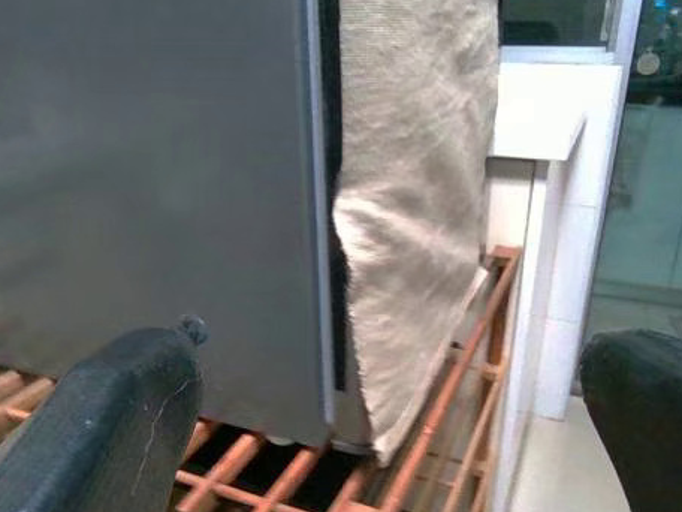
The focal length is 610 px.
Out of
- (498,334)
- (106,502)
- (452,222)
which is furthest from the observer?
(498,334)

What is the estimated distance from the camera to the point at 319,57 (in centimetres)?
33.0

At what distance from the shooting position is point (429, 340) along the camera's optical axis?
487 millimetres

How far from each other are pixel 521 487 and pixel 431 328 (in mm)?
833

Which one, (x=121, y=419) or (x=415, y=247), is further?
(x=415, y=247)

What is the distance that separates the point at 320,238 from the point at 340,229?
1.6 cm

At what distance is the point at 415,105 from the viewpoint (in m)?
0.400

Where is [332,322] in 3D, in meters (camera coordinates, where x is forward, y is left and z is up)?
(0.384, 0.004, -0.043)

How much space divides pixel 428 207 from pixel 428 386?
0.143 metres

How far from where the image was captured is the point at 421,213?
0.433 m

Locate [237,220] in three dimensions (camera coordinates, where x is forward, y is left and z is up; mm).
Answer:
(383, 63, 21)

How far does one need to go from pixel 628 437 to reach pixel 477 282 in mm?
551

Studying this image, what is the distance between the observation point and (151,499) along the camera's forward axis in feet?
0.249

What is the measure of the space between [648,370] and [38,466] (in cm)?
7.6

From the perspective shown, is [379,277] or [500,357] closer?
[379,277]

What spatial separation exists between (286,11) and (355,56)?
42 mm

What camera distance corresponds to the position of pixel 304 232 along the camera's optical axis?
36.7cm

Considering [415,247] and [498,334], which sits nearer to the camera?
[415,247]

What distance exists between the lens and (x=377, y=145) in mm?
367

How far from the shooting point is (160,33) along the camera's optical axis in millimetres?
357

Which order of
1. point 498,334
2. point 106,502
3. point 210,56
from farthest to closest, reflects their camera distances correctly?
1. point 498,334
2. point 210,56
3. point 106,502

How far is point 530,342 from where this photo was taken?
92.7 cm

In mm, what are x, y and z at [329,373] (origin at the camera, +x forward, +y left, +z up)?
(399, 6, -78)
